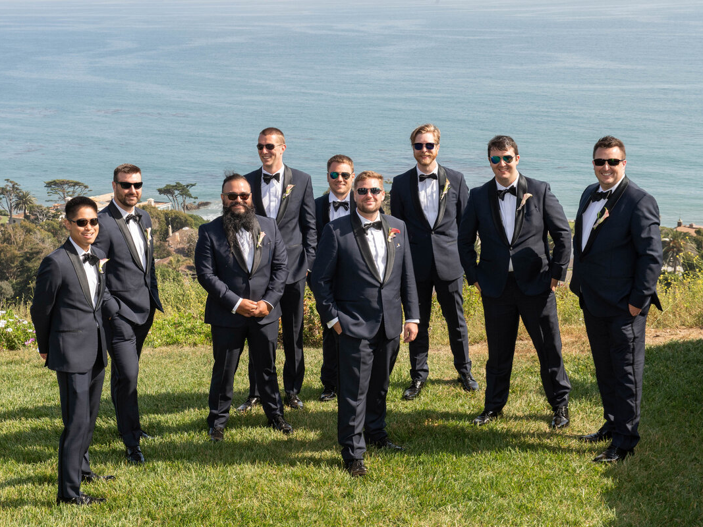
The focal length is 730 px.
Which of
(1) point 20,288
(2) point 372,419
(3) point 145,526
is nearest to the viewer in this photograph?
(3) point 145,526

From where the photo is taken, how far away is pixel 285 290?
7577 mm

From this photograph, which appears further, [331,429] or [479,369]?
[479,369]

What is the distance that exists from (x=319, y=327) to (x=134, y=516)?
6.84 m

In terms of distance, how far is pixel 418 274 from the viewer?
7.76 metres

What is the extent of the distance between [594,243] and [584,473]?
75.1 inches

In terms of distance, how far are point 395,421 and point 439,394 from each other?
1042 millimetres

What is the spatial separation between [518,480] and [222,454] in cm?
257

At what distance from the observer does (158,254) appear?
1877 inches

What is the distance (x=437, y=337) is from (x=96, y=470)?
661 cm

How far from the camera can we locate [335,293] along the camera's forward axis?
617 centimetres

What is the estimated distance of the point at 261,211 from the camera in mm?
7505

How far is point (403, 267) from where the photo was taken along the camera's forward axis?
629 cm

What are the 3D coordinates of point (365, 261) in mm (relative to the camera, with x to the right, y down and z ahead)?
(120, -19, 6043)

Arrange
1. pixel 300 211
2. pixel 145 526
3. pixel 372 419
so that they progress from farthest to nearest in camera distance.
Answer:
pixel 300 211, pixel 372 419, pixel 145 526

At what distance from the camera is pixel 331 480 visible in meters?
5.94

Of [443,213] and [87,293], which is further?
[443,213]

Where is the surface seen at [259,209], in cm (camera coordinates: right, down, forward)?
(-95, -56, 751)

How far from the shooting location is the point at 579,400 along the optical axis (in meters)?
7.75

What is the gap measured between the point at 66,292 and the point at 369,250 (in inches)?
94.0

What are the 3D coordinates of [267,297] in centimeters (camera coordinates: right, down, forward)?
(-78, 31, 674)

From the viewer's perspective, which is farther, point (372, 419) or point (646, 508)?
point (372, 419)

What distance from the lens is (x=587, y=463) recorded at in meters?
6.17
